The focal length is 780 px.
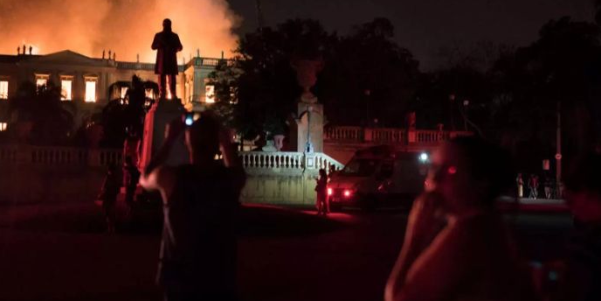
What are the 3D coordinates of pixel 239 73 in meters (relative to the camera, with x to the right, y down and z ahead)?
(-4.54, -5.72, 58.57)

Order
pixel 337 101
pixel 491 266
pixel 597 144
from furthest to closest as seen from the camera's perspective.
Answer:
pixel 337 101 → pixel 597 144 → pixel 491 266

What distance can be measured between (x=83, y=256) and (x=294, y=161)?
21.2 metres

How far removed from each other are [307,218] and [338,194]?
28.8ft

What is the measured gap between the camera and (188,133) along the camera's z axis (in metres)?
4.48

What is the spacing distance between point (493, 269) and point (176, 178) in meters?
2.07

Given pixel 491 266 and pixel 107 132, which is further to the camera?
pixel 107 132

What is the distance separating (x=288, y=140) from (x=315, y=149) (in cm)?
564

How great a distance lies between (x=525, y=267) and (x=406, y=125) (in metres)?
47.0

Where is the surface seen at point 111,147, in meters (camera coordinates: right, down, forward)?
(-8.80, -0.14, 36.54)

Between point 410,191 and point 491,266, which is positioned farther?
point 410,191

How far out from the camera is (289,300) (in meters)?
10.2

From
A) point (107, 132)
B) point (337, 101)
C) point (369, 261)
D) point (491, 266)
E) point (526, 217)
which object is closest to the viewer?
point (491, 266)

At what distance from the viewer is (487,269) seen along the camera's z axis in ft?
9.16

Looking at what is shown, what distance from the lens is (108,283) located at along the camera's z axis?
431 inches

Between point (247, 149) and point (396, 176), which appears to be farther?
point (247, 149)

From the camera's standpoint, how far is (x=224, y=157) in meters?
4.81

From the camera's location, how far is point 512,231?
3061 millimetres

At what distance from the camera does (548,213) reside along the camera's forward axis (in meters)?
31.1

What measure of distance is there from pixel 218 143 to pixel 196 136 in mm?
143

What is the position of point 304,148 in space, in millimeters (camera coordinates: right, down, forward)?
(174, -98, 34601)

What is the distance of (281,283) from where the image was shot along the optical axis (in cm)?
1145

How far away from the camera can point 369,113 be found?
53.0 meters
